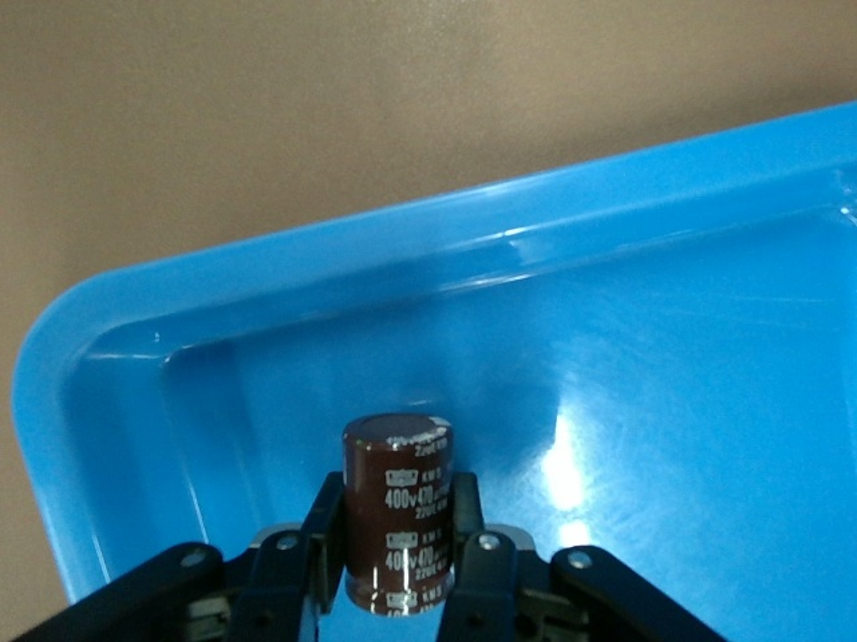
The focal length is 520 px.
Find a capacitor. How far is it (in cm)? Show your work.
Pixel: (397, 515)
Edge pixels: (346, 514), (451, 514)
Size in the image = 451 − 346 = 105 px
Physical size ≈ 2.8 cm
Depth = focal length × physical size / size in the image = 520 × 2.8 / 105 = 13.9 cm
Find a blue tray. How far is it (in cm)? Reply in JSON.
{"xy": [268, 288], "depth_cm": 12.7}
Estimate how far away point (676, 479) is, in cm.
15.9
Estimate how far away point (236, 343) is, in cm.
15.7
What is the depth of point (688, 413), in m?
0.157
